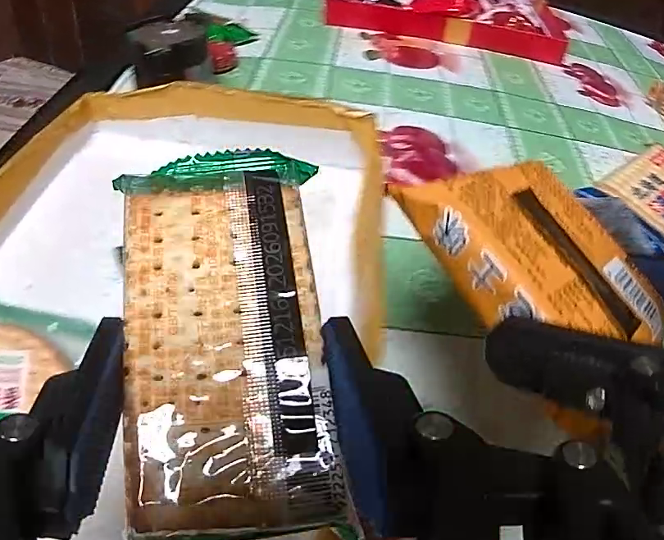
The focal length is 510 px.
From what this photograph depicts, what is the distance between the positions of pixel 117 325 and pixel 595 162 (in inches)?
14.15

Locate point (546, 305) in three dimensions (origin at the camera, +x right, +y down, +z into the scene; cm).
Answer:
(5.6, 1.1, 12.4)

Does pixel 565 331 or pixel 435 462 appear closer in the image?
pixel 435 462

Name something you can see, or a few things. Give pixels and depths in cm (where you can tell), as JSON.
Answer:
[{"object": "green-edged clear cracker pack", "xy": [218, 344]}, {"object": "orange packet", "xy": [525, 253], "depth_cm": 13.4}]

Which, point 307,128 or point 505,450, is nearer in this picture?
point 505,450

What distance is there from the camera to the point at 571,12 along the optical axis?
60.1 cm

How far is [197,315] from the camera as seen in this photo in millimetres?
112

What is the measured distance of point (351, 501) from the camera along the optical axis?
0.322 ft

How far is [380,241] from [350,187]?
9.3 cm

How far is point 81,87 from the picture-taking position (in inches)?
13.36

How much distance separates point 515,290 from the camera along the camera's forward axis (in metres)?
0.126

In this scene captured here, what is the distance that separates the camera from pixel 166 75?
0.299m

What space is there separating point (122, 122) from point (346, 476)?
268 millimetres

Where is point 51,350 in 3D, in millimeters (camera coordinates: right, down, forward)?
(-109, 35, 176)

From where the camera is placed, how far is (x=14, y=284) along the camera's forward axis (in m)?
0.210

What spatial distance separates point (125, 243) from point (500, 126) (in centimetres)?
32.0

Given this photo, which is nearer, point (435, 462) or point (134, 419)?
point (435, 462)

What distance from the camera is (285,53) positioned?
41.0cm
